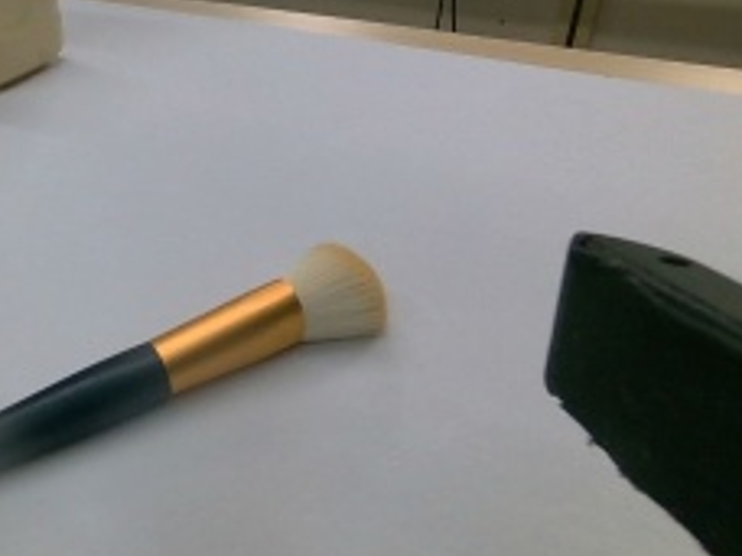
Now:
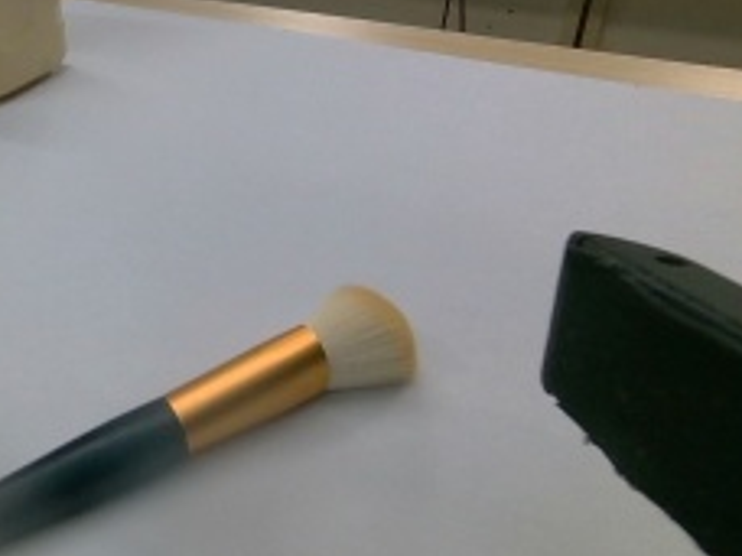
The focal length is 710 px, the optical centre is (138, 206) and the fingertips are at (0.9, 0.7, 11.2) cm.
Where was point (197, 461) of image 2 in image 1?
[178, 402]
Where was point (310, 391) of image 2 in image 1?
[287, 341]
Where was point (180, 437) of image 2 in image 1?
[164, 378]
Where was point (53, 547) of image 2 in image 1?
[38, 479]
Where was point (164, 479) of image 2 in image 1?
[144, 418]
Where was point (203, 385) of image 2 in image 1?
[187, 331]
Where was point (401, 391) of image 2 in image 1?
[373, 343]
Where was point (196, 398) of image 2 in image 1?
[180, 343]
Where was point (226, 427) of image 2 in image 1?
[206, 371]
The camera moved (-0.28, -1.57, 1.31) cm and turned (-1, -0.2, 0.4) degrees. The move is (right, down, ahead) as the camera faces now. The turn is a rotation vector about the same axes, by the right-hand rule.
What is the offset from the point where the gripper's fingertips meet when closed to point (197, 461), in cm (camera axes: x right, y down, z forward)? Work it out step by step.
Same point in image 1: (178, 402)
Lens distortion: small
Without the rotation = (178, 402) rotated by (1, 0.2, -0.4) degrees = (182, 388)
Parallax in y = 388 - 461 = -73 px
Pixels from centre = 388 - 206 = 182 px
Depth = (focal length · move down - pixels from centre · move ahead) / parallax = (710 · (-1.57) - 182 · 1.31) / (-73) = (-1114.7 - 238.42) / (-73) = -1353.12 / (-73) = 18.5 cm
Right of the camera = (x - centre x) · depth / focal length = (197 - 138) · 18.5 / 710 = 1.5 cm
Down from the camera = (y - centre y) · depth / focal length = (461 - 206) · 18.5 / 710 = 6.6 cm
Offset = (right, down, depth) - fingertips = (1.5, 6.6, 18.5) - (0.9, 0.7, 11.2) = (0.6, 5.9, 7.3) cm
Between the fingers? no
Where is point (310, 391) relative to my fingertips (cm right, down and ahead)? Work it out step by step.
Same point in image 1: (287, 341)
Lens distortion: small
Without the rotation = (287, 341) rotated by (1, 0.2, -0.4) degrees = (290, 327)
Parallax in y = 327 - 391 = -64 px
Pixels from centre = 327 - 206 = 121 px
Depth = (focal length · move down - pixels from centre · move ahead) / parallax = (710 · (-1.57) - 121 · 1.31) / (-64) = (-1114.7 - 158.51) / (-64) = -1273.21 / (-64) = 19.9 cm
Right of the camera = (x - centre x) · depth / focal length = (310 - 138) · 19.9 / 710 = 4.8 cm
Down from the camera = (y - centre y) · depth / focal length = (391 - 206) · 19.9 / 710 = 5.2 cm
Offset = (right, down, depth) - fingertips = (4.8, 5.2, 19.9) - (0.9, 0.7, 11.2) = (3.9, 4.5, 8.7) cm
Between the fingers? no
